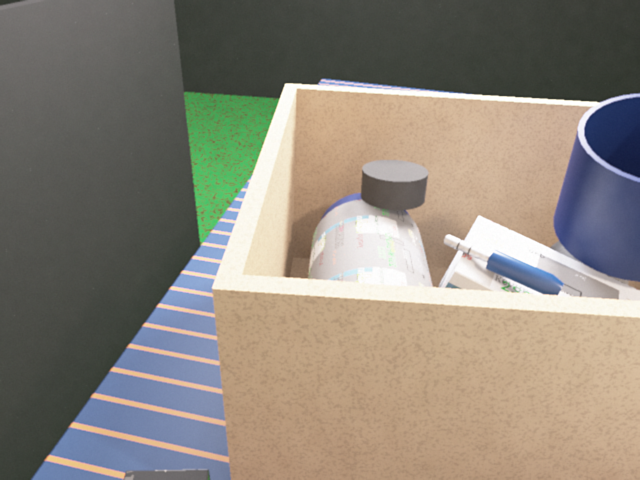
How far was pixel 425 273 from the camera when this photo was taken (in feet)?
1.045

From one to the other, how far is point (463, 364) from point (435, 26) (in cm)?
290.4

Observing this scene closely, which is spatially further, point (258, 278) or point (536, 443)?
point (536, 443)

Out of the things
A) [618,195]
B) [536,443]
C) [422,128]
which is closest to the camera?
[536,443]

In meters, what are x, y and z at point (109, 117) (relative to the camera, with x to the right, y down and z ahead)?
(-0.360, -0.209, 0.840)

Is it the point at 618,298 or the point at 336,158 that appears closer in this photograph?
the point at 618,298

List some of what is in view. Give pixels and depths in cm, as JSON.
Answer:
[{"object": "cylinder", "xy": [394, 184], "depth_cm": 34.3}]

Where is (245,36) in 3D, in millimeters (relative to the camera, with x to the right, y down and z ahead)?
(-434, -1184, 2861)

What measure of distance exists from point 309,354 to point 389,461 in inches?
3.22

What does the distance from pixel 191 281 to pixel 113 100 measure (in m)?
0.536

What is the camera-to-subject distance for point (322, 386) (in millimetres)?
211

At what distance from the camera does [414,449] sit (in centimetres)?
23.3

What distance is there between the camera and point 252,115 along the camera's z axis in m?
2.786

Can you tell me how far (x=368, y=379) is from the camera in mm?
207

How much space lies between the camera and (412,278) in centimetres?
29.6

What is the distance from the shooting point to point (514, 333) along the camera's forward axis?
18.8 cm

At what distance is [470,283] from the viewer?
0.961ft

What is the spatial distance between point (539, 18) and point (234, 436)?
3050mm
